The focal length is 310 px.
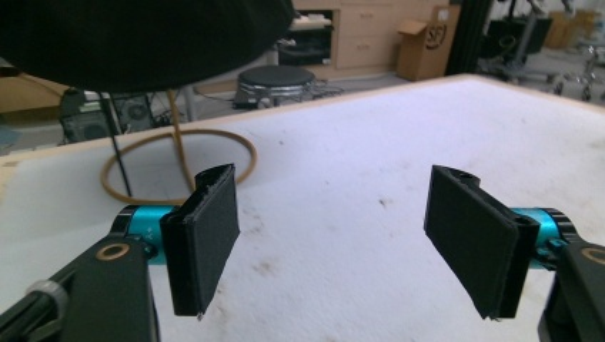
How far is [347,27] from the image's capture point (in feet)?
9.42

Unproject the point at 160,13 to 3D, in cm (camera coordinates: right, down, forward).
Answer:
(-8.2, -9.1, 17.8)

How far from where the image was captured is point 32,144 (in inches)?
66.70

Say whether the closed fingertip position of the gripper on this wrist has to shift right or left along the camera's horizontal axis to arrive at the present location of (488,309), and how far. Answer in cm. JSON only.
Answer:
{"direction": "right", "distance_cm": 3.3}

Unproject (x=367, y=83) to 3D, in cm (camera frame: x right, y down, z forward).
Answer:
(63.7, -83.4, 296.4)

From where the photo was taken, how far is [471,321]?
186 mm

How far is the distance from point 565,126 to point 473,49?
1072mm

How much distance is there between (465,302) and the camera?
0.20 meters

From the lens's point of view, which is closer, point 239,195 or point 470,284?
point 470,284

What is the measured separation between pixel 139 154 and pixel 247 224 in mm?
184

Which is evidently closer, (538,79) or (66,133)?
(66,133)

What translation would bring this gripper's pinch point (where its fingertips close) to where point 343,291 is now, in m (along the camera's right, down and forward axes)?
(0.017, 0.073, 0.090)

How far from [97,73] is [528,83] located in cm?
386.5

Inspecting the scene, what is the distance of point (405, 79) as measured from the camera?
123.66 inches

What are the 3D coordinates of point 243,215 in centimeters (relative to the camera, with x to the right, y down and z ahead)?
(-4.9, 3.9, 26.4)

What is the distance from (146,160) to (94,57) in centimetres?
17.6

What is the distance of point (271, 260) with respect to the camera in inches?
8.82

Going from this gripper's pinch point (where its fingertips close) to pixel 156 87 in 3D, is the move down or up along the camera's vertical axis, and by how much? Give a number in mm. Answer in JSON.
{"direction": "up", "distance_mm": 60}

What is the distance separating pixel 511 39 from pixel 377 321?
4.22 meters

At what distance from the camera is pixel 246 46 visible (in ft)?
0.66

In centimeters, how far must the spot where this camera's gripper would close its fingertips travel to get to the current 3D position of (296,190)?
18.8

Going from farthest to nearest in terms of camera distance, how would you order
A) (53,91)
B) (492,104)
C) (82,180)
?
(53,91)
(492,104)
(82,180)

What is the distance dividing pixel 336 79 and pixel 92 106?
2.26 m

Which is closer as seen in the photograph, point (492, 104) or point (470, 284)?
point (470, 284)

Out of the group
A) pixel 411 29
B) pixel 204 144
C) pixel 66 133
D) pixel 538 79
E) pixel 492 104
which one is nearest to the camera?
pixel 204 144

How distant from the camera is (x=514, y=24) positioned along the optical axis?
3.34m

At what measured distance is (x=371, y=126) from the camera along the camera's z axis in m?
0.44
